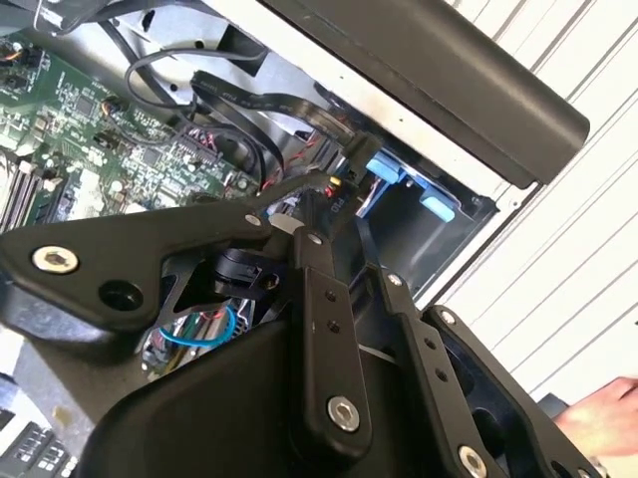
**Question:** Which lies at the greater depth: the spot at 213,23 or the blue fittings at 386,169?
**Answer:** the spot at 213,23

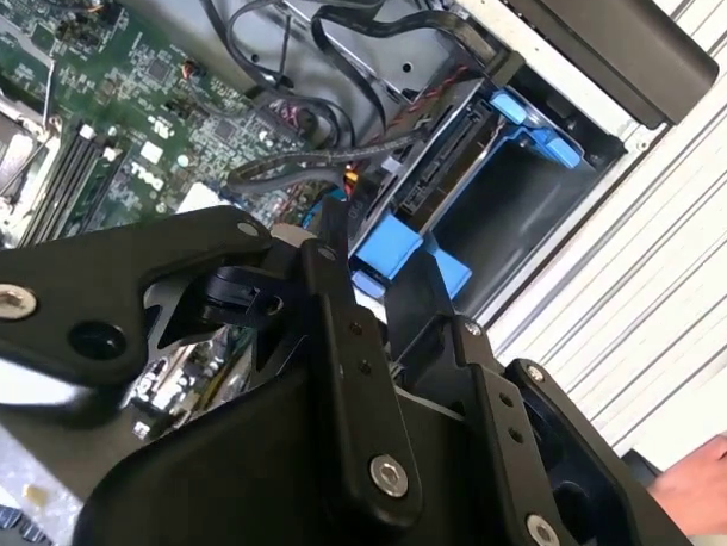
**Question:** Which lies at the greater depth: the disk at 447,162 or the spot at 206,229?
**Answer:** the disk at 447,162

